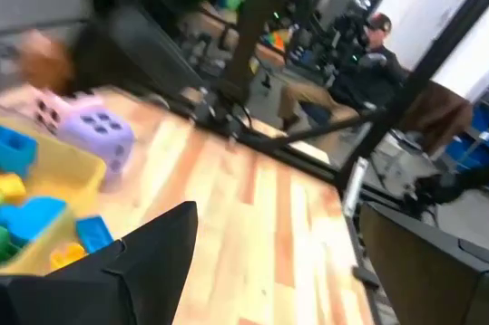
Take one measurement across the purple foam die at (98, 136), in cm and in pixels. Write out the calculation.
Physical span ≈ 9.6 cm
Endpoints: (76, 115), (126, 162)
Span in the image = √((126 - 76)² + (162 - 115)²) = 69 px
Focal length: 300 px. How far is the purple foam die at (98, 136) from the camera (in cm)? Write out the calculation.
Distance from the camera = focal length × physical span / span in the image = 300 × 9.6 / 69 = 41.7 cm
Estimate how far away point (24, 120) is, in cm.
47.9
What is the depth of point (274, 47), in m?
1.922
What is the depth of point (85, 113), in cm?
43.1
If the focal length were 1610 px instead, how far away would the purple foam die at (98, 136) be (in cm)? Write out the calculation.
Distance from the camera = focal length × physical span / span in the image = 1610 × 9.6 / 69 = 224.0 cm
